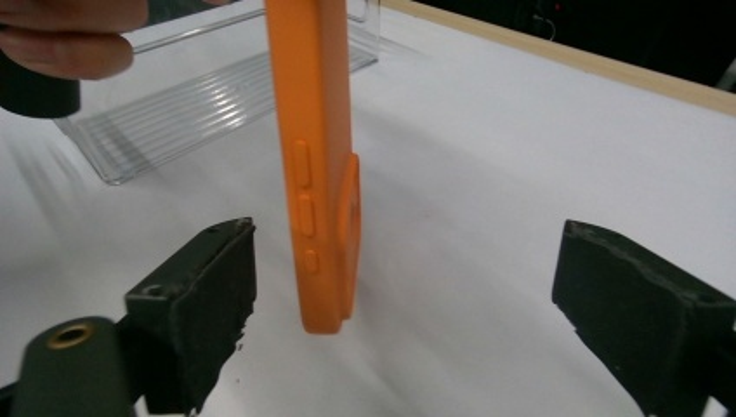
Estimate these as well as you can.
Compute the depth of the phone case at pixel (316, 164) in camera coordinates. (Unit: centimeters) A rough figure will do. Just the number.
9
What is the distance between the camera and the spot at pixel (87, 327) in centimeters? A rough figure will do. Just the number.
6
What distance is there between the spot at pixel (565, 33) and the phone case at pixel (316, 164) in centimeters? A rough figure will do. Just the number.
160
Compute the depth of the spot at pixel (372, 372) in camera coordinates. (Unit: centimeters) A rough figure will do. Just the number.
16
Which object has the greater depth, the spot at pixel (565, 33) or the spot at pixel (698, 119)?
spot at pixel (565, 33)
